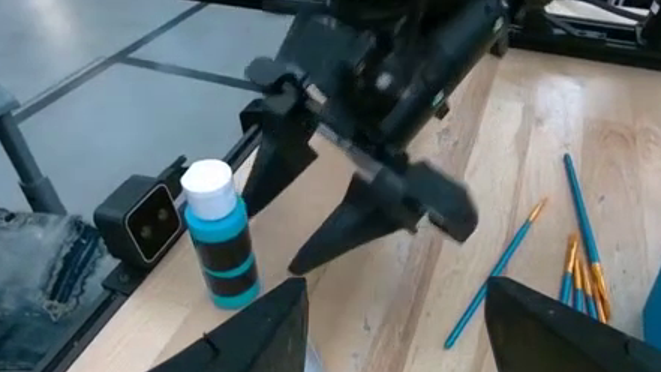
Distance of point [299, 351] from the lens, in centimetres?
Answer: 9.2 cm
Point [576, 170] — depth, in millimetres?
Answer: 412 mm
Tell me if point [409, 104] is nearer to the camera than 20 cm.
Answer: no
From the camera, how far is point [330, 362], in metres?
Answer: 0.284 m
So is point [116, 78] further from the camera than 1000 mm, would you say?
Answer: yes
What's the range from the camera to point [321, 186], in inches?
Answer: 15.9 in
